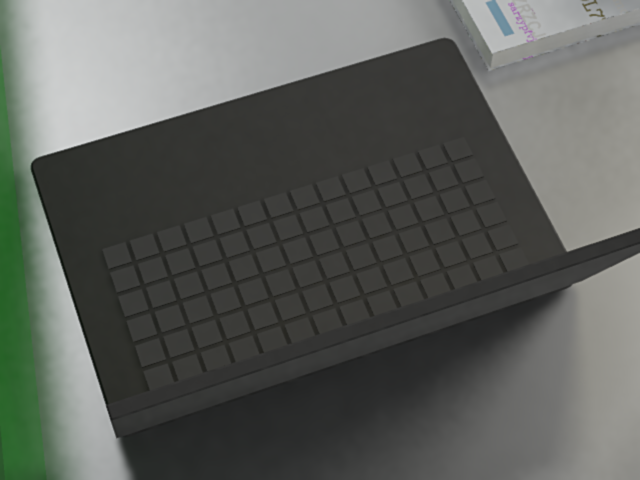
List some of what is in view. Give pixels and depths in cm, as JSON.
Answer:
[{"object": "laptop", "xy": [298, 233], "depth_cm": 91.4}]

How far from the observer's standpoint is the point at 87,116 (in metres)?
0.977

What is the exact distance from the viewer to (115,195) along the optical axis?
92.9 centimetres

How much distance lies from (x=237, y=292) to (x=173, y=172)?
0.343 ft

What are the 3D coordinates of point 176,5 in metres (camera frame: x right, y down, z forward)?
(-0.109, -0.177, 1.029)

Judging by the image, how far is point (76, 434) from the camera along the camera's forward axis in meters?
0.854

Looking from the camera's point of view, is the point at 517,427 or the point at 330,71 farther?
the point at 330,71

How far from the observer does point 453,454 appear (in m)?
0.850

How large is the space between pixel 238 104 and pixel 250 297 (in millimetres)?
156

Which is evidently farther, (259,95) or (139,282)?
(259,95)

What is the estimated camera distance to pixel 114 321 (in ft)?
2.891

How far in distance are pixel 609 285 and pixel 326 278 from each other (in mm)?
190

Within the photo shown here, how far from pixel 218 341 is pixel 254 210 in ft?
0.331

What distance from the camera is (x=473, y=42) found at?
1.012 m

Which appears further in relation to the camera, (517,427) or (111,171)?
(111,171)

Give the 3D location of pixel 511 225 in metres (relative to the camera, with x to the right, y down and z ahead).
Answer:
(0.130, -0.010, 0.920)

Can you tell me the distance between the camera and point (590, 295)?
2.977ft

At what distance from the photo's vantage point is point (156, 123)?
960 millimetres
